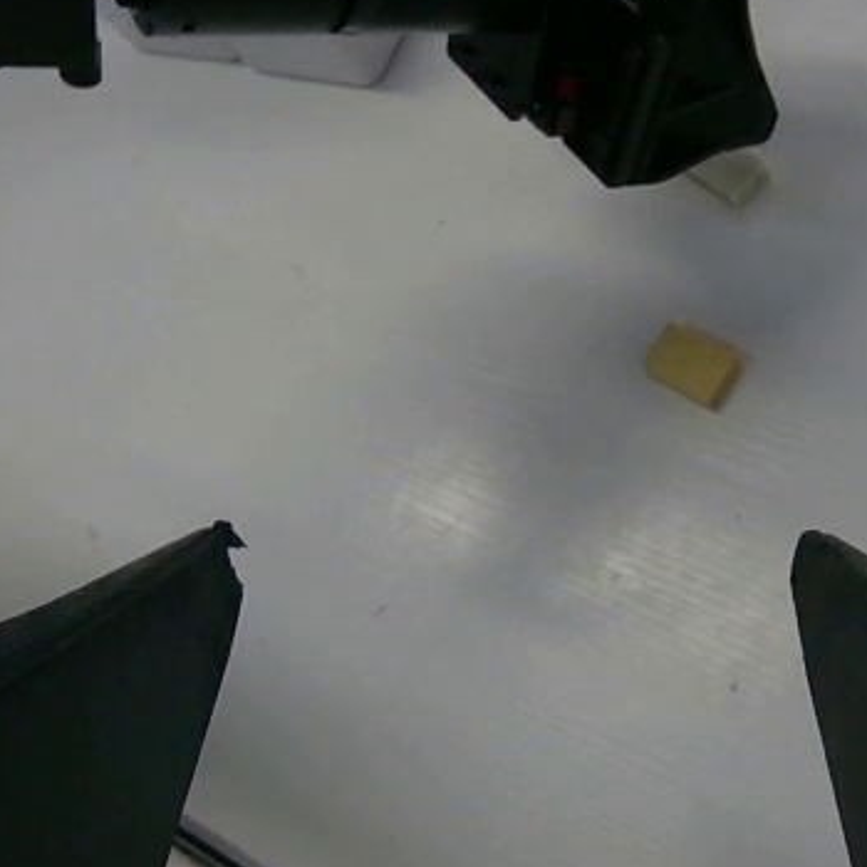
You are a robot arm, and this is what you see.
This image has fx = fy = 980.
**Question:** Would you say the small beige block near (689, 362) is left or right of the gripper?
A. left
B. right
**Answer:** B. right

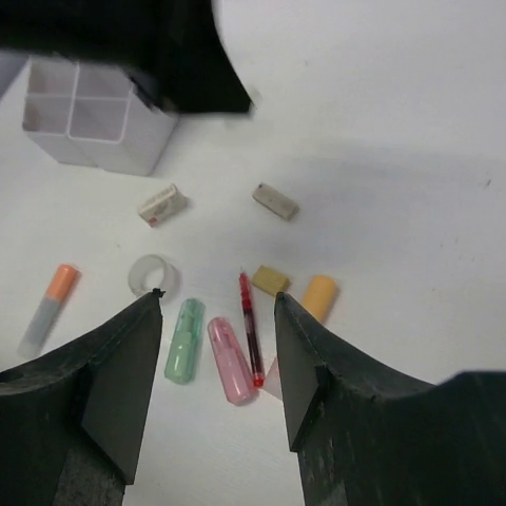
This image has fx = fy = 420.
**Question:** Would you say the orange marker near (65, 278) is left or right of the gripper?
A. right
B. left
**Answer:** B. left

